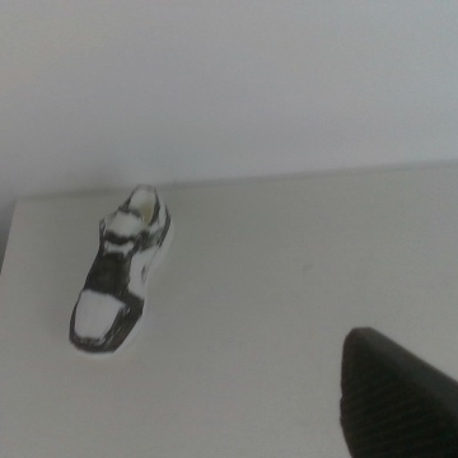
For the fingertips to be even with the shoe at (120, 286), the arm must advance 0.33 metres.
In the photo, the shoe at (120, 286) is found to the left of the gripper.
